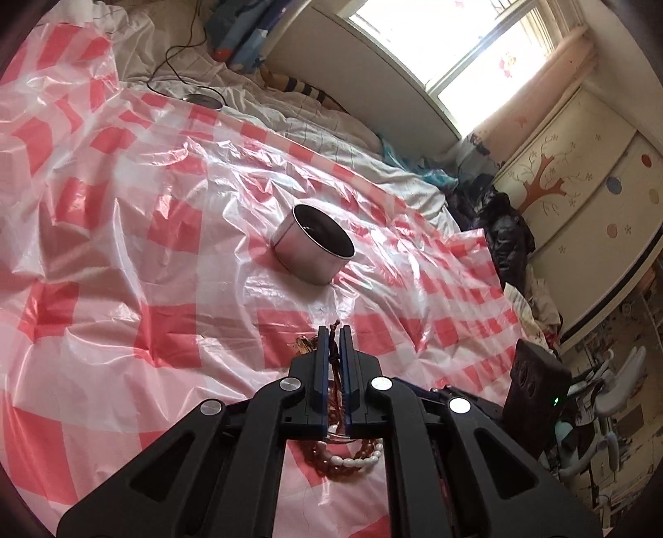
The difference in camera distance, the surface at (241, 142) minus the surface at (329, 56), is -39.0 centimetres.
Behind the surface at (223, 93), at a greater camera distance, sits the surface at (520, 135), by 54.3 centimetres.
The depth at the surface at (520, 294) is 82.1 centimetres.
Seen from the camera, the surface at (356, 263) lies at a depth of 39.0 centimetres.
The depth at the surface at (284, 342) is 21.9 centimetres.
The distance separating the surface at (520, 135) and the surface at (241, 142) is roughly 155.6 centimetres.
